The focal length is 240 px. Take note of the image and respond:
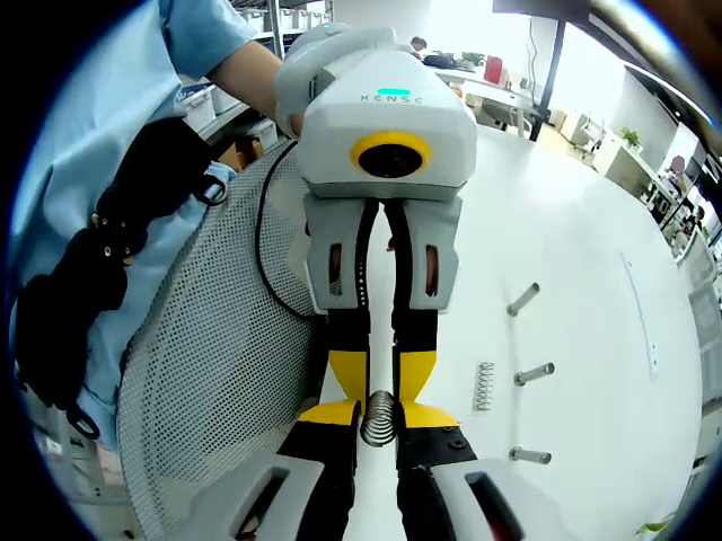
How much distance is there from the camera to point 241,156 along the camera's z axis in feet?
4.58

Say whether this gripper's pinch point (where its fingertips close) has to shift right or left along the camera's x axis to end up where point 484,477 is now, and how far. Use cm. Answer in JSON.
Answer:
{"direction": "right", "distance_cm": 2.8}

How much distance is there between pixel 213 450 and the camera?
0.15 m

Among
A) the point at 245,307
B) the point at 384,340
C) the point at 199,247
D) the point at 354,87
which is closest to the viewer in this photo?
the point at 354,87

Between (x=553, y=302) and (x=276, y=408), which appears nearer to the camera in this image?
(x=276, y=408)

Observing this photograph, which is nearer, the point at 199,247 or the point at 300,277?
the point at 199,247

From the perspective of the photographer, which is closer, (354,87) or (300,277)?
(354,87)

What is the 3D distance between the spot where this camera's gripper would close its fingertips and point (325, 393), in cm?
11.5

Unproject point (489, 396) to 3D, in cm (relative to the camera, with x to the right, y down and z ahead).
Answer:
(12.3, 11.4, 21.2)

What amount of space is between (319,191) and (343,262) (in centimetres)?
3.7

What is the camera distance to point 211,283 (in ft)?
0.57

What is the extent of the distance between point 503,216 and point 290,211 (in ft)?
1.07

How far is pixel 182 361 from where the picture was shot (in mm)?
144

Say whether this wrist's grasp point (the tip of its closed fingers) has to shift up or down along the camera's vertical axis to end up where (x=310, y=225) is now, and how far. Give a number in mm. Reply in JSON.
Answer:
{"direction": "up", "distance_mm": 94}

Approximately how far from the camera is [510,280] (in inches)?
11.13

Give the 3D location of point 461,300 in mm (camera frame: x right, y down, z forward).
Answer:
(107, 15, 270)

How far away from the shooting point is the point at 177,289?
0.481ft

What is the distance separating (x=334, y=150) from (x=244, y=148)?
1.91 m

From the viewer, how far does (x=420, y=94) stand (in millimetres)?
52

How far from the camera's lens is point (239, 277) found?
20.1cm

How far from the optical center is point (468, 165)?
7.3 centimetres

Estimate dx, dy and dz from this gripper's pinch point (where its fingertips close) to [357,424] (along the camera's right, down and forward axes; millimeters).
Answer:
(-10, -5, -38)

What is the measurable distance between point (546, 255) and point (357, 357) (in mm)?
351

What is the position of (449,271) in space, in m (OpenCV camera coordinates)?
(0.039, -0.009, 0.117)

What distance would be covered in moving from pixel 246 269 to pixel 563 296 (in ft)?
1.33

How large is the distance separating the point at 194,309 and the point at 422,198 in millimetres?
192

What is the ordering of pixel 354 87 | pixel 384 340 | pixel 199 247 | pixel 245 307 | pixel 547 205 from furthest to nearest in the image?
pixel 547 205 > pixel 384 340 > pixel 245 307 > pixel 199 247 > pixel 354 87
